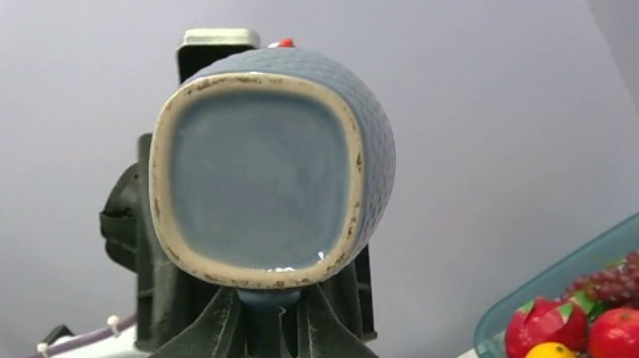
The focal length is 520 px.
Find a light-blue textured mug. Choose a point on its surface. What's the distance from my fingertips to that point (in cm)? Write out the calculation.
Where the fingertips would meet: pixel (274, 289), depth ≈ 14.9 cm
Light-blue textured mug: pixel (273, 147), depth ≈ 9.7 cm
Forward = object depth − fingertip depth = 9.7 − 14.9 = -5.2 cm
Right of the fingertips ≈ 0.2 cm
Down from the fingertips ≈ -3.3 cm
Distance = √(forward² + right² + down²) = √((-5.2)² + 0.2² + (-3.3)²) = 6.2 cm
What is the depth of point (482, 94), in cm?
74.4
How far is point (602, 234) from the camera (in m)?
0.83
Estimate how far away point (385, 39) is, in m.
0.71
